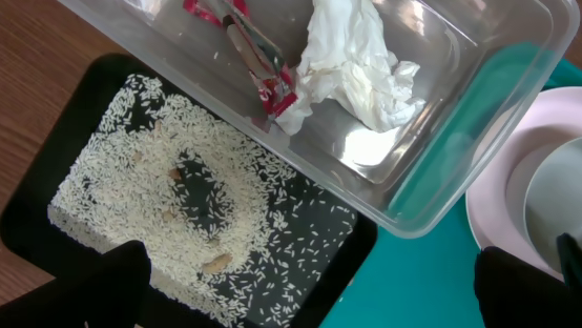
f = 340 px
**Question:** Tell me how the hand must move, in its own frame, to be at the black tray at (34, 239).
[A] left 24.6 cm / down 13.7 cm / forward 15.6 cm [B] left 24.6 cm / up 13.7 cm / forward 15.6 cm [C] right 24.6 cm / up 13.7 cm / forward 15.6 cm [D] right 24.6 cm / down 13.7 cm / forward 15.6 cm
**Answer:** [A]

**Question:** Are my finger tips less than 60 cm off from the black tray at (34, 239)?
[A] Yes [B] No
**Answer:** [A]

